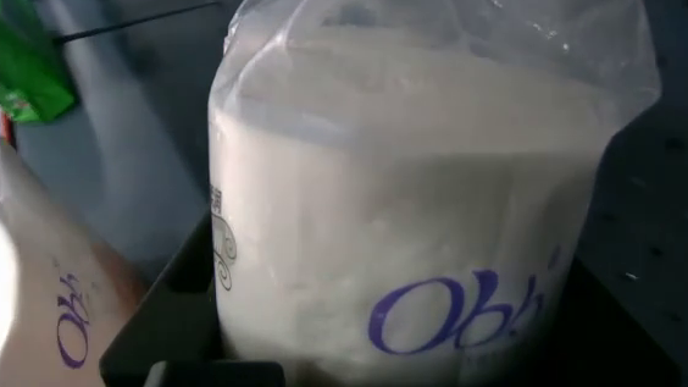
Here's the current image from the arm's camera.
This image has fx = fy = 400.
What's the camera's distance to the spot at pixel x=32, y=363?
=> 12.3 centimeters.
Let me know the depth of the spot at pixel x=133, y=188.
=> 37.0 centimeters.
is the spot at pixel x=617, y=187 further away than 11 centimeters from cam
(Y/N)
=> Y.
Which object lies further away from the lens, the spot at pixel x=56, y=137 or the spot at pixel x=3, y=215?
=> The spot at pixel x=56, y=137.
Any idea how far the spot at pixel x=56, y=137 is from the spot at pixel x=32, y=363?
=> 37.1 centimeters.
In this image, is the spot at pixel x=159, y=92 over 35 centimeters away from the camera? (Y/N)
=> Y.
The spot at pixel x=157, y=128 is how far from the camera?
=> 43.1 centimeters.
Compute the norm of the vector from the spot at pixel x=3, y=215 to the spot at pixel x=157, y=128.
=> 31.0 centimeters.
